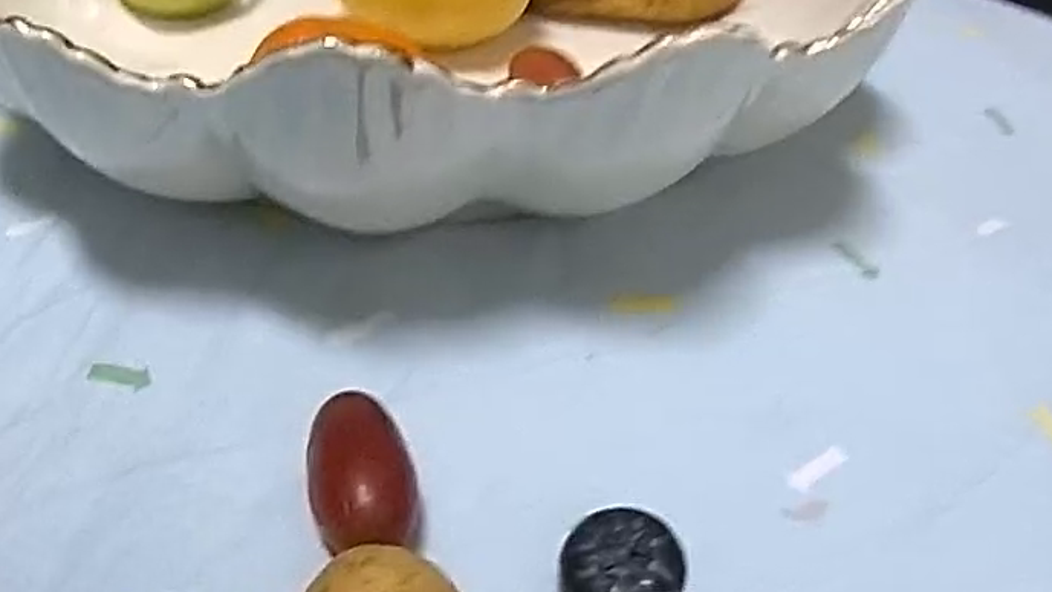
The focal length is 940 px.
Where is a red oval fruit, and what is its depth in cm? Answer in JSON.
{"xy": [360, 468], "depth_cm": 15.6}
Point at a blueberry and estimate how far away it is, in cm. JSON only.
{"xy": [621, 568], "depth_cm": 14.4}
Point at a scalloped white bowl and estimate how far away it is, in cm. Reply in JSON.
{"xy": [402, 170], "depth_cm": 16.7}
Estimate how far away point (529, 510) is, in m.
0.166
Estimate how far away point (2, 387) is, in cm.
18.7
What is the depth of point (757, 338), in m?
0.195
